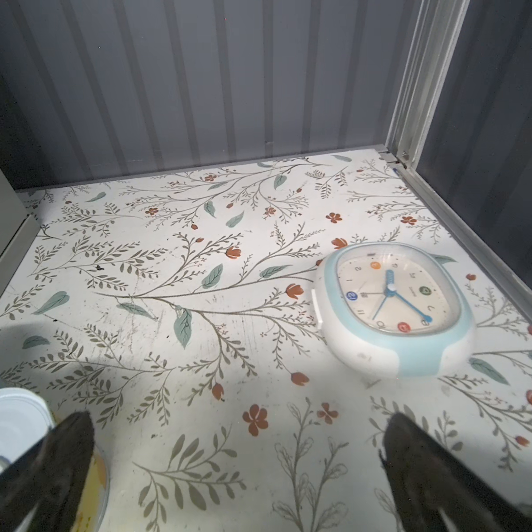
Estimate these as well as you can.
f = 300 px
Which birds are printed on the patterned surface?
No birds; it shows flowers and leaves
Is the white-and-blue clock at x=392, y=308 on the gripper's line, within 5 centimeters? Answer yes or no.
No.
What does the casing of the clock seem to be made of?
Plastic
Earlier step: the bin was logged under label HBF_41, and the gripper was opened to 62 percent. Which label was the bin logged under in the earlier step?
HBF_41
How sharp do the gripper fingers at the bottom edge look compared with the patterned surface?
The dark gripper fingers look blurry, while the patterned surface is fairly sharp.
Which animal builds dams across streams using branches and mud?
The beaver
How far forward of the tool tip is the white-and-blue clock at x=392, y=308, along the tool axis? Answer in a sentence.
In the gripper's forward direction, the gap from the tips to the white-and-blue clock at x=392, y=308 measures 10.7 centimeters.
